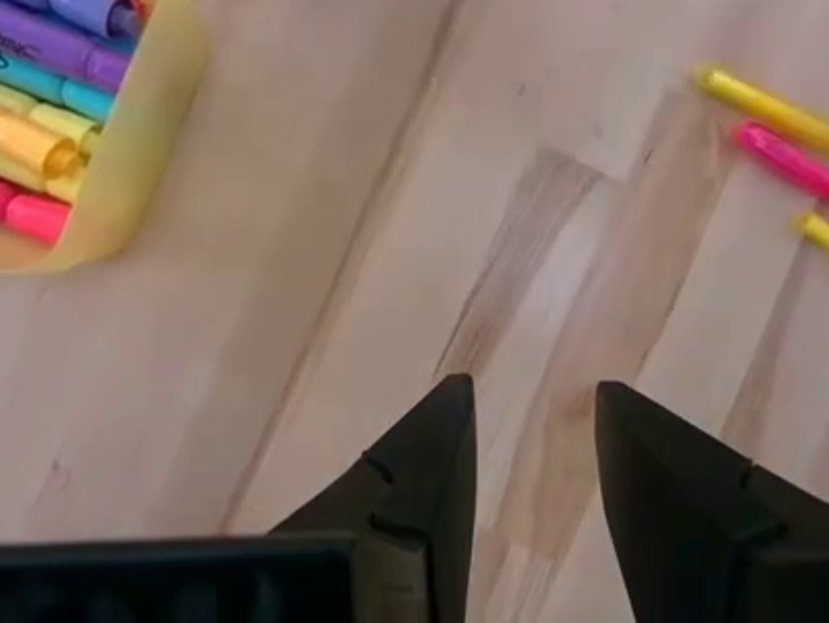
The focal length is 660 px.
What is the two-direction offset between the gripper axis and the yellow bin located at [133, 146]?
13.9 cm to the left, then 2.4 cm up.

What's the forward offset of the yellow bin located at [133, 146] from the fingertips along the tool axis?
Roughly 14.7 cm.

